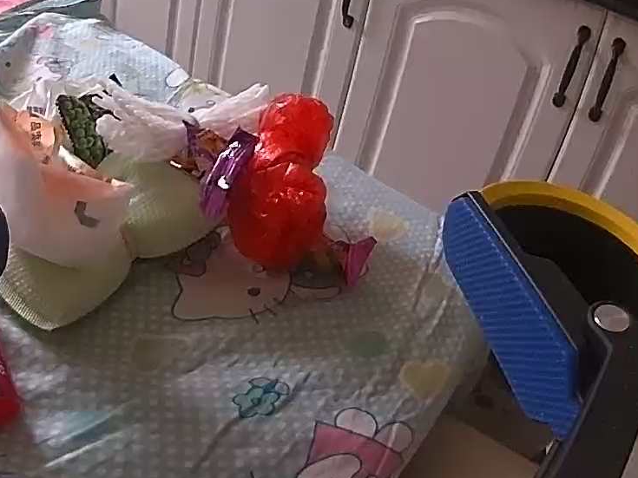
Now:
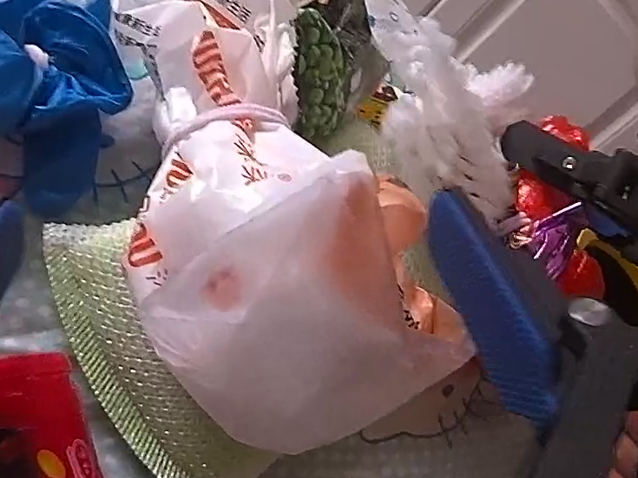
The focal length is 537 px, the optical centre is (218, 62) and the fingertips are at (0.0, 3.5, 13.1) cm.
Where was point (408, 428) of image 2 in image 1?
[219, 313]
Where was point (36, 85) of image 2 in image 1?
out of view
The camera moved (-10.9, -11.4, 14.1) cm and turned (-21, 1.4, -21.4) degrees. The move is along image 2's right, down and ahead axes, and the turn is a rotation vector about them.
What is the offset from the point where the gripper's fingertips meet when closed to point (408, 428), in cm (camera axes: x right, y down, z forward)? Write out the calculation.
Match in image 1: (219, 313)
Lens distortion: too large to triangulate
Depth ≈ 15.5 cm
Right of the camera ≈ 7.0 cm
Down from the camera ≈ 13.6 cm
Offset = (right, down, depth) − fingertips = (7.0, 13.6, 15.5) − (0.0, 3.5, 13.1) = (7.0, 10.1, 2.4) cm
Between the fingers? no
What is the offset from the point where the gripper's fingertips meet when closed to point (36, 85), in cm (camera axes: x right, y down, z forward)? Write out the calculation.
Match in image 1: out of view, so can't triangulate
Depth ≈ 15.4 cm
Right of the camera ≈ -5.4 cm
Down from the camera ≈ 0.7 cm
Offset = (right, down, depth) − fingertips = (-5.4, 0.7, 15.4) − (0.0, 3.5, 13.1) = (-5.4, -2.8, 2.3) cm
Between the fingers? no
